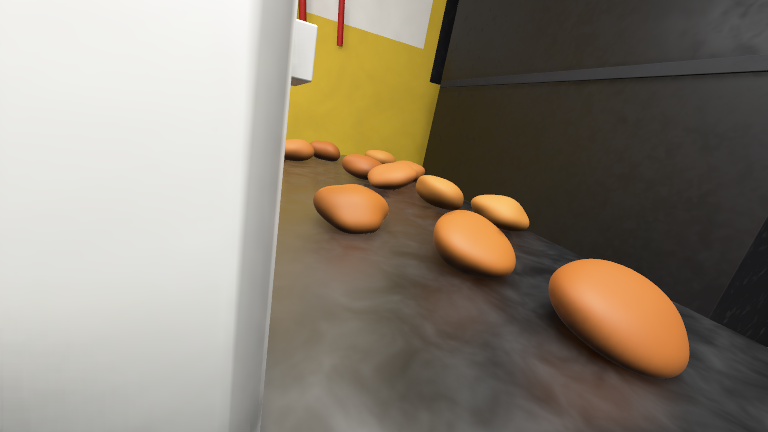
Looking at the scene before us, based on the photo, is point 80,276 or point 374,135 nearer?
point 80,276

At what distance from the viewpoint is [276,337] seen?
0.220 m

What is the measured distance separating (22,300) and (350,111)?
2217 millimetres

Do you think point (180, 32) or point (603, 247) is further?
point (603, 247)

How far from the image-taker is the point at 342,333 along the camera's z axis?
0.776 ft

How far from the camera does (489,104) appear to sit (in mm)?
1655

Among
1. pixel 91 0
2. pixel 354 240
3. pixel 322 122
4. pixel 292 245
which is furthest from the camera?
pixel 322 122

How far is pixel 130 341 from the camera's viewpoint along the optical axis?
0.301 feet

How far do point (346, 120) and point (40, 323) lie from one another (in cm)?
220.9

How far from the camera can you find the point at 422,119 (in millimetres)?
2379

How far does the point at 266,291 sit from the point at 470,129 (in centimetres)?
184.1

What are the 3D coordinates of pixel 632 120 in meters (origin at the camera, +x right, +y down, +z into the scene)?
(0.833, -0.320, 1.028)

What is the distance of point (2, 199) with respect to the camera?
7.1 centimetres

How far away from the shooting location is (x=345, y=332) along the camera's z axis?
23.8 centimetres

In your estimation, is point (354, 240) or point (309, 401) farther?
point (354, 240)

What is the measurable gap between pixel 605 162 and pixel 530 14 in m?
0.831

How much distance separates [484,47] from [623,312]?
5.970ft

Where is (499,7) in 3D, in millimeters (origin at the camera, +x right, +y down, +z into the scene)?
(611, -1104, 1624)

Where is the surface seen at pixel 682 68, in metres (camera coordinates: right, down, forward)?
(0.882, -0.436, 0.907)

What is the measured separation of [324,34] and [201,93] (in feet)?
7.200

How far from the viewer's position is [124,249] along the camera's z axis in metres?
0.083

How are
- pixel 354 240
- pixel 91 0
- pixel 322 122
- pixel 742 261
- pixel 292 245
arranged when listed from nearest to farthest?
pixel 91 0 → pixel 292 245 → pixel 354 240 → pixel 742 261 → pixel 322 122

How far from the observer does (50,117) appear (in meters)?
0.069
